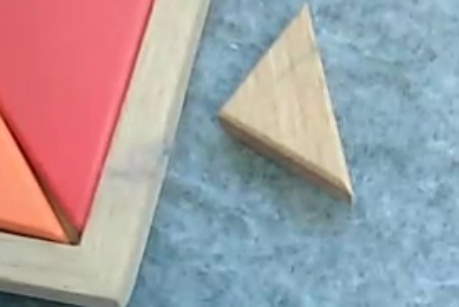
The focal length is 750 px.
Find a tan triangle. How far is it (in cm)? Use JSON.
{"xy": [292, 113], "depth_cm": 16.1}
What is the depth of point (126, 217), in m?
0.15
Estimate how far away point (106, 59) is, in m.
0.16
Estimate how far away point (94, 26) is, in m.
0.16
